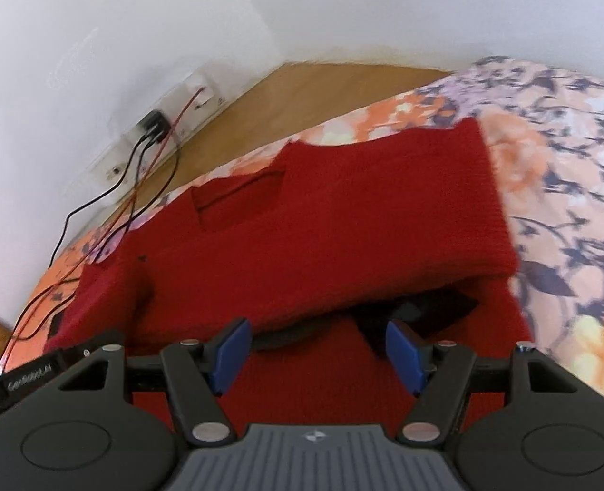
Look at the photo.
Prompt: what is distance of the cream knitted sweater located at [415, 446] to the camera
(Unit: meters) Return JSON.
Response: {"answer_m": null}

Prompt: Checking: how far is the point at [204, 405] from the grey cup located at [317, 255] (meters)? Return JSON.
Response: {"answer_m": null}

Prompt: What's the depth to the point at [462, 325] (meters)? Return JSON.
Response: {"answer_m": 0.182}

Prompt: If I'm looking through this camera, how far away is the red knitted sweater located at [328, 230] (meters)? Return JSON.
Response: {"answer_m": 0.257}

